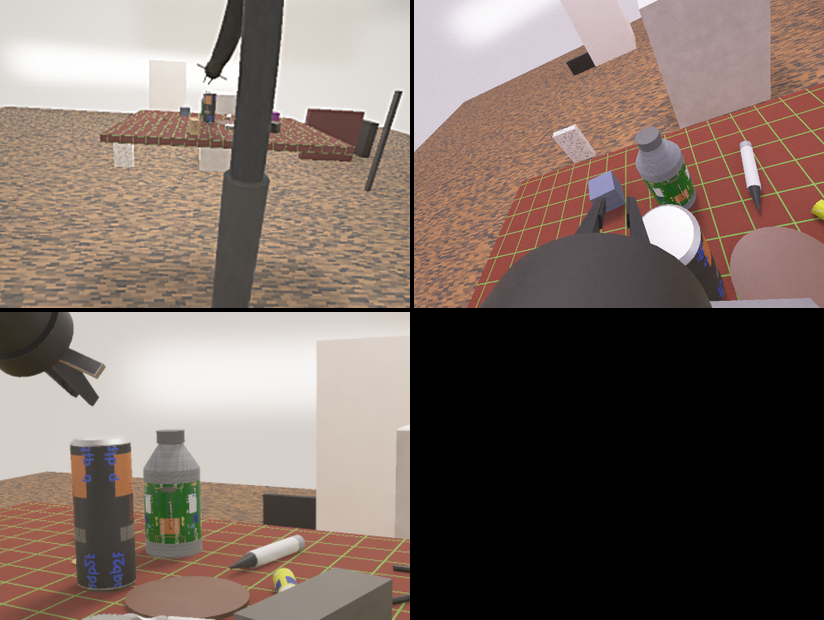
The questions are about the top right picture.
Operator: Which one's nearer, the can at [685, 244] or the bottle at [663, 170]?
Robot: The can.
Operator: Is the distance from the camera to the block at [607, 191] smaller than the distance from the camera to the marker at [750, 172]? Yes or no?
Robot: No.
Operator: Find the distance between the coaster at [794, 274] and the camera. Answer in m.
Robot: Its depth is about 0.220 metres.
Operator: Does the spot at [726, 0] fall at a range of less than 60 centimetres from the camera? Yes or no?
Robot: No.
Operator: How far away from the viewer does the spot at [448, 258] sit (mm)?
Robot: Roughly 1702 millimetres from the viewpoint.
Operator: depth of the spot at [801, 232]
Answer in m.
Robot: Roughly 0.240 metres from the viewpoint.
